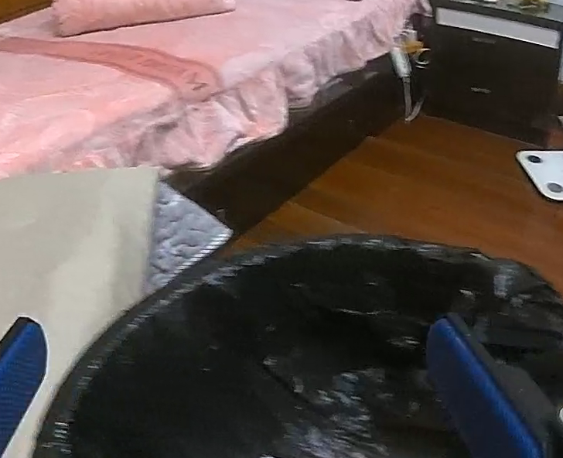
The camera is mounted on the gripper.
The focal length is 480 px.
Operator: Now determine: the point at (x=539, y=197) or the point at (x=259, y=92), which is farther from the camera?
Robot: point at (x=539, y=197)
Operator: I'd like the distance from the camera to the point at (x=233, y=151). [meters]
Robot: 1.04
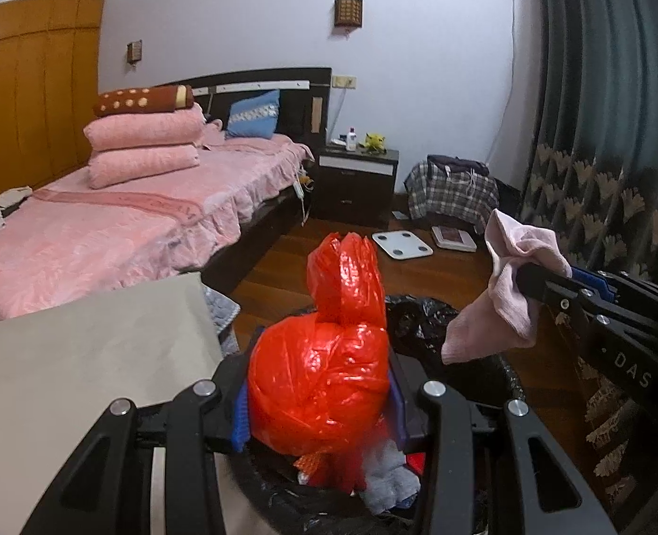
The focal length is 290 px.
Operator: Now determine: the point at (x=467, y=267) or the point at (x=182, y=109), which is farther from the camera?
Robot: point at (x=467, y=267)
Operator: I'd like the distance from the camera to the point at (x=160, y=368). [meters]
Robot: 0.30
